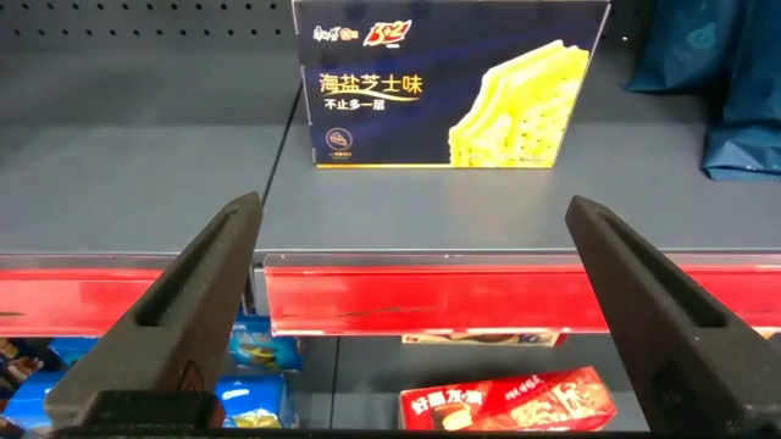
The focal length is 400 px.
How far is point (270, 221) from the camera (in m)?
0.242
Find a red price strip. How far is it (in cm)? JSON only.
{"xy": [488, 299], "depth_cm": 23.0}
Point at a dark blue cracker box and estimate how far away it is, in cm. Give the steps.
Location: (446, 85)
Endpoints: (303, 84), (582, 84)
Apparent size = 582 − 303 = 279 px
True size ≈ 17.0 cm
Depth = focal length × true size / apparent size = 400 × 17.0 / 279 = 24.4 cm
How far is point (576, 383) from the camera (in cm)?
49.4
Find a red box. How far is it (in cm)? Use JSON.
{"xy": [525, 403], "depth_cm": 47.6}
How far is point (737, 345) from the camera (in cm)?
7.4
